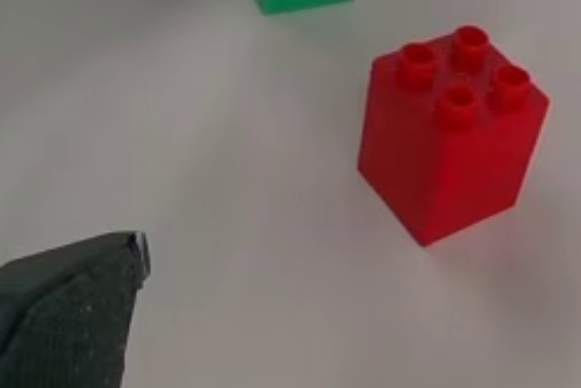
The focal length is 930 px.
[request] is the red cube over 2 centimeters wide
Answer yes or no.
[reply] Yes.
